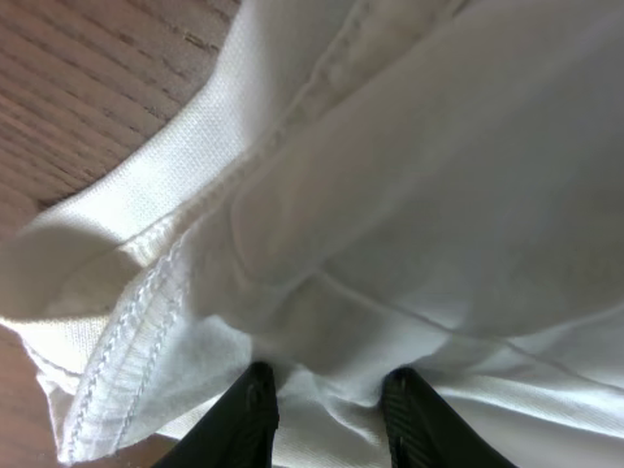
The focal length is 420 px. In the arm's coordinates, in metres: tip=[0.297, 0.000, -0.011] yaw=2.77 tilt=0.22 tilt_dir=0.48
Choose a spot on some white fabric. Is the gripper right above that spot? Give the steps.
White fabric: pixel (433, 194)
Going straight down, the gripper lands at: (327, 384)
Gap right in the picture ≈ 0.015 m
Gap up in the picture ≈ 0.051 m
Picture right, in the arm's axes = (cos(yaw), sin(yaw)) = (cos(2.77), sin(2.77)) = (-0.932, 0.363)
Picture up, in the arm's axes = (-sin(yaw), cos(yaw)) = (-0.363, -0.932)
Move = gap right * picture right + gap up * picture up = 0.015 * (-0.932, 0.363) + 0.051 * (-0.363, -0.932) = (-0.032, -0.042) m
New position = tip + move = (0.297, 0.000) + (-0.032, -0.042) = (0.265, -0.042) m
Distance to move = sqrt((-0.032)^2 + (-0.042)^2) = 0.053 m
Lined up (within 0.02 m)? 0.053 >= 0.02, so no
